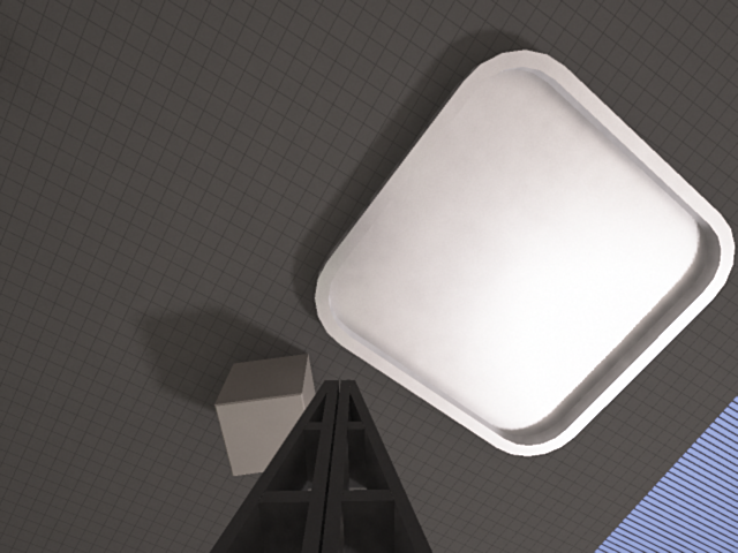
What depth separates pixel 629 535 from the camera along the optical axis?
3.923ft

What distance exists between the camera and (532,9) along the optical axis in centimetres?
23.3

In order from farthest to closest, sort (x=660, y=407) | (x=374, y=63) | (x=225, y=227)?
(x=660, y=407), (x=225, y=227), (x=374, y=63)

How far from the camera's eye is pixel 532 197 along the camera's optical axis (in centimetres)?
25.9

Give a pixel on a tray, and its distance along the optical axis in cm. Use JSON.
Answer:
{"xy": [522, 257], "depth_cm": 26.9}

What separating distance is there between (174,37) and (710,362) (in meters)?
0.370

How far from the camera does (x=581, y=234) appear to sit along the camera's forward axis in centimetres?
26.7

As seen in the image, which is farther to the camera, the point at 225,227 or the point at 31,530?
the point at 31,530

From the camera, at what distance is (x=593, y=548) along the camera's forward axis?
34.4cm

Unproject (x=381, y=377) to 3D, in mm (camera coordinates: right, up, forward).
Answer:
(8, -64, 291)

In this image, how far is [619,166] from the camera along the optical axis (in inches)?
10.08

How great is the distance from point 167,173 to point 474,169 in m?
0.165

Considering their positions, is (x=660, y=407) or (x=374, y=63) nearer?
(x=374, y=63)

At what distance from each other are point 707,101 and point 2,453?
0.466 m

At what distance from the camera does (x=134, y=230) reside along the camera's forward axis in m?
0.255

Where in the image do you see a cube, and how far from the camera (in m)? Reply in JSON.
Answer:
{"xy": [262, 408], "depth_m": 0.241}

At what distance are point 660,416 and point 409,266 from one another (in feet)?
0.671

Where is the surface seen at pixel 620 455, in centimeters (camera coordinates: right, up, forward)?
(17.4, -12.4, 32.0)

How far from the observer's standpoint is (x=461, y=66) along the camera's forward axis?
239mm
